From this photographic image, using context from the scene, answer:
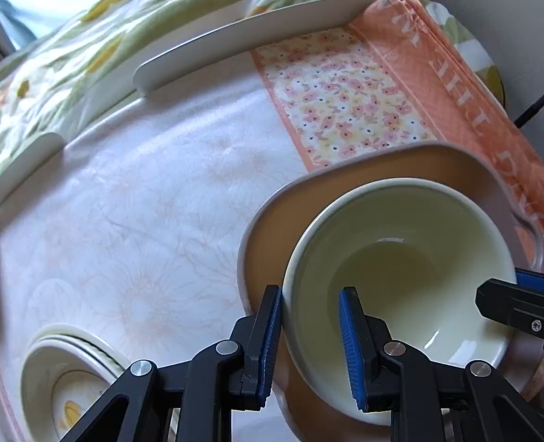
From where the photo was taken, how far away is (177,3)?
1.414 ft

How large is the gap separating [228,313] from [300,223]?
86 millimetres

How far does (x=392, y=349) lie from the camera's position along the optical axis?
72mm

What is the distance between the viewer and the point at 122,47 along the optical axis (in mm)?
437

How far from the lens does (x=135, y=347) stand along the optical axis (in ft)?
0.583

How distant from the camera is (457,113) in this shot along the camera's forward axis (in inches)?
7.38

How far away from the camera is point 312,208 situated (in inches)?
5.04

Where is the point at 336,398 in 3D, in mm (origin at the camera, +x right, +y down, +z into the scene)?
(23, 71, 96)

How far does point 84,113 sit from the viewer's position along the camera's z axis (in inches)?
18.35

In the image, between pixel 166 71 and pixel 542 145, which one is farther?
pixel 542 145

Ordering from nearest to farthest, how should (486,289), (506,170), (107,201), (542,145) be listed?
(486,289), (506,170), (107,201), (542,145)

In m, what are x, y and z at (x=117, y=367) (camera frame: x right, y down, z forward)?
(-0.097, 0.086, 0.139)

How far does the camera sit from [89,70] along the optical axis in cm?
44.8

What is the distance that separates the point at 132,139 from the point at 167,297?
0.142 meters

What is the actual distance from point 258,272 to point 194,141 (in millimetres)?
139

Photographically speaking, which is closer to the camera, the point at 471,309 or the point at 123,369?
the point at 471,309

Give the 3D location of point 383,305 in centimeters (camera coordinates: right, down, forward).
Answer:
(5.8, 4.5, 13.9)

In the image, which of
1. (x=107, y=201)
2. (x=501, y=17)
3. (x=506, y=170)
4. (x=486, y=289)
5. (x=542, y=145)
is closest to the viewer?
(x=486, y=289)

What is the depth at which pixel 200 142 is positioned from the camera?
21.6 cm

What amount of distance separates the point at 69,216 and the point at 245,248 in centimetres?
20.5

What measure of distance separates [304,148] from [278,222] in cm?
9.5

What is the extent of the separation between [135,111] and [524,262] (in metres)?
0.314
